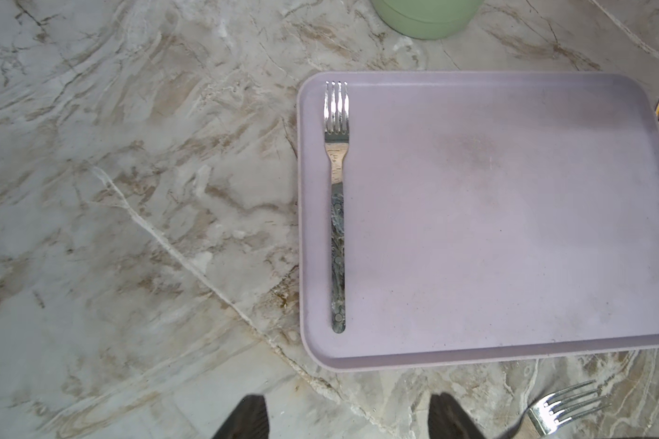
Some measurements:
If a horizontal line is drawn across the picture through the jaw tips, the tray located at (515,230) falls above it.
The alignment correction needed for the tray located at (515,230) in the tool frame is 15.7 cm right and 5.2 cm down.
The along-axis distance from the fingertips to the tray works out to 20.7 cm.
